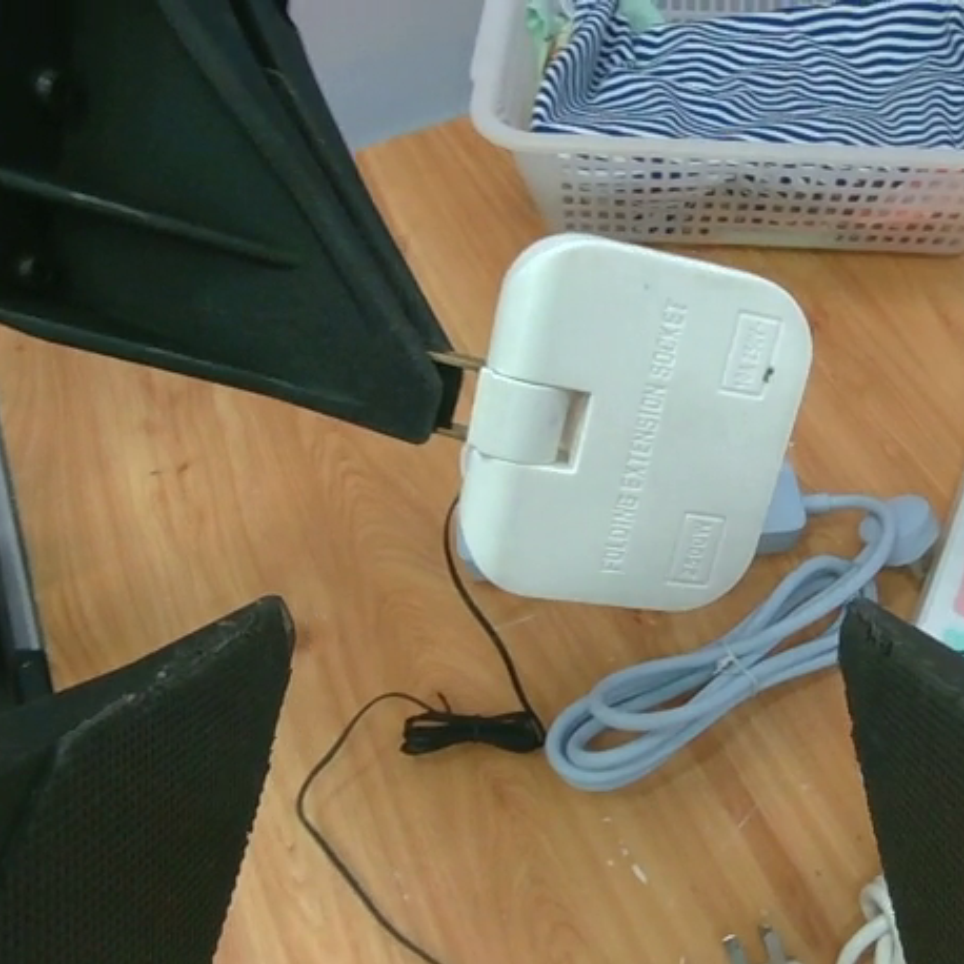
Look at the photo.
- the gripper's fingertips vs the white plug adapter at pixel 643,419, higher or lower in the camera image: lower
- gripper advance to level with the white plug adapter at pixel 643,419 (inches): 1.2
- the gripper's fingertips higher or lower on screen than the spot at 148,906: higher
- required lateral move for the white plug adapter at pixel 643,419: right
